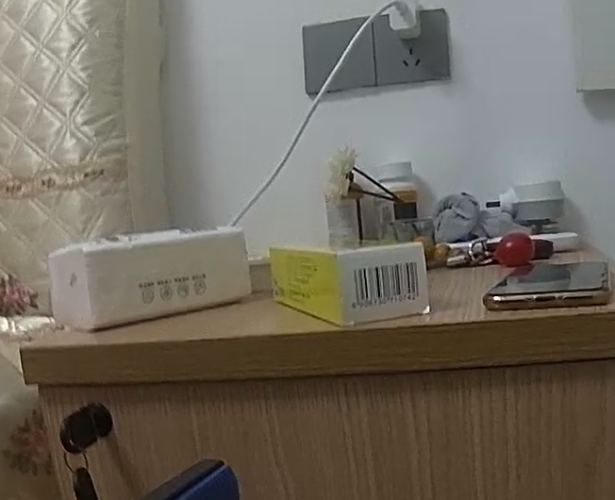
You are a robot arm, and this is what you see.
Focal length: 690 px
If I'm looking through this camera, how far away is the red ball at <517, 245>?
580 mm.
what is distance of the surface at <248, 475> to the camera
406 mm.
Find the depth of the glossy phone at <552, 286>.
383 mm.
Which is nearer in depth, the surface at <581, 40> or the surface at <138, 290>?
The surface at <138, 290>.
Identify whichever of the surface at <390, 368> and the surface at <165, 286> lies farther from the camera.
The surface at <165, 286>.
Could you work out the distance between the red ball at <517, 245> and the glossy phone at <552, 286>?
202 mm.
Which is the more faraway one, the surface at <233, 281> or the surface at <445, 192>?
The surface at <445, 192>.
